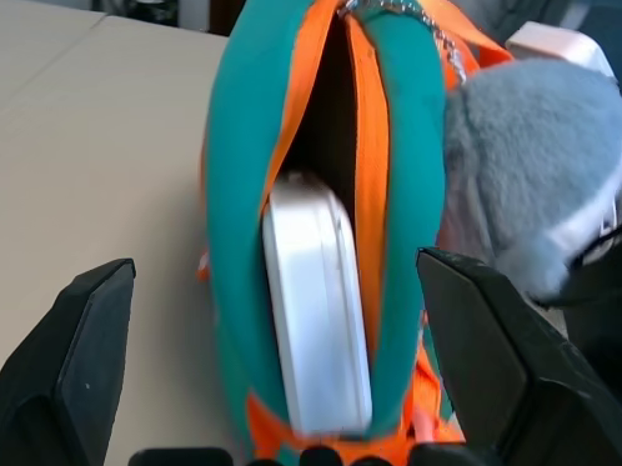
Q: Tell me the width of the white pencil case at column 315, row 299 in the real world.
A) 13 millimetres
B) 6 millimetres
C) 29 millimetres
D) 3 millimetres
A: C
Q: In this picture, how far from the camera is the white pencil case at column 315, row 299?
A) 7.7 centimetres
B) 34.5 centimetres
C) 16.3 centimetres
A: C
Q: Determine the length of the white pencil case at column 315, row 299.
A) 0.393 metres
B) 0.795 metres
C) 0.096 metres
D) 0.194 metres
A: C
